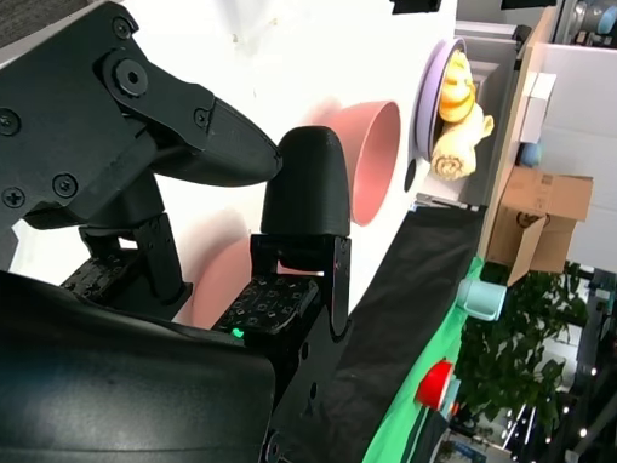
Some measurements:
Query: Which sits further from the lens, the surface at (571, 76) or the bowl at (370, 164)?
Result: Between the surface at (571, 76) and the bowl at (370, 164), the one that lies farther from the camera is the surface at (571, 76).
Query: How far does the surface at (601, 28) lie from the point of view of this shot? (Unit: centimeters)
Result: Seen from the camera, the surface at (601, 28) lies at a depth of 219.0 cm.
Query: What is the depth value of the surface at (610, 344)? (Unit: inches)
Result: The estimated depth of the surface at (610, 344) from the camera is 187.2 in.
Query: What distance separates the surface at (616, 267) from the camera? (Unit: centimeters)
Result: The range from the camera to the surface at (616, 267) is 218.1 cm.
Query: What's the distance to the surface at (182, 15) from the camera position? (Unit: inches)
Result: The z-distance from the camera to the surface at (182, 15) is 10.4 in.
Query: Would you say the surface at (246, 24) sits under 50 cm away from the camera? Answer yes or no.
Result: yes
